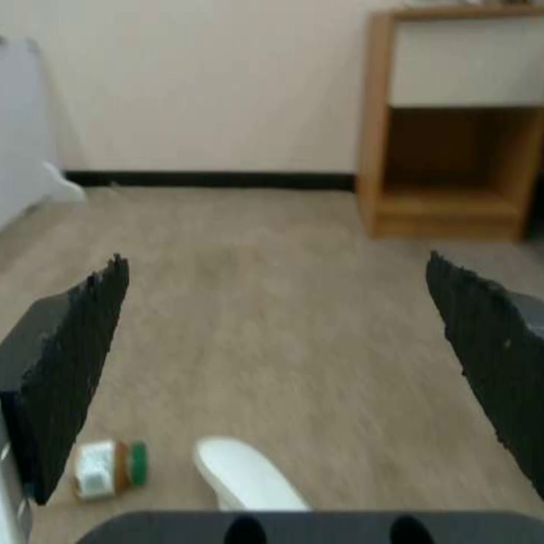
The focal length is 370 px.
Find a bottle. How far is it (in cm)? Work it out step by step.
Pixel: (110, 469)
Endpoints: (74, 473), (147, 463)
Size in the image = √((147 - 74)² + (473 - 463)²) = 74 px
Real size ≈ 9.4 cm
Depth = focal length · real size / size in the image = 370 · 9.4 / 74 = 47.0 cm
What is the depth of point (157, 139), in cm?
133.6
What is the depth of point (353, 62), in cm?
116.1
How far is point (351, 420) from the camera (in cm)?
59.0
